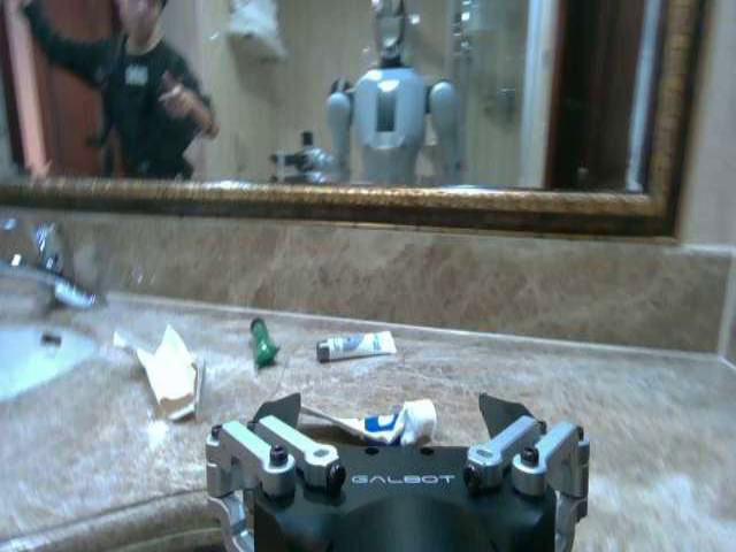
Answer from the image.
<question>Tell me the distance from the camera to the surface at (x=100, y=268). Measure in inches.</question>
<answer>The distance from the camera to the surface at (x=100, y=268) is 30.6in.</answer>
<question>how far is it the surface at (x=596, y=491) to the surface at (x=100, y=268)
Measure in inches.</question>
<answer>The vector from the surface at (x=596, y=491) to the surface at (x=100, y=268) has a length of 35.5in.</answer>
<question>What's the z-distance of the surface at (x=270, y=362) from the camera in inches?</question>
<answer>The estimated depth of the surface at (x=270, y=362) from the camera is 20.4in.</answer>
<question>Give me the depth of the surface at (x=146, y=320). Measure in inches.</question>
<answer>Looking through the camera, the surface at (x=146, y=320) is about 25.8in away.</answer>
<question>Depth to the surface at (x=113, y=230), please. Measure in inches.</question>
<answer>From where the picture was taken, the surface at (x=113, y=230) is about 29.8in away.</answer>
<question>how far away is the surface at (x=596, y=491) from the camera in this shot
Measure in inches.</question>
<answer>Along the camera's viewing axis, the surface at (x=596, y=491) is 12.4in out.</answer>
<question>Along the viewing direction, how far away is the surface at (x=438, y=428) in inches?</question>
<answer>Looking through the camera, the surface at (x=438, y=428) is about 15.3in away.</answer>
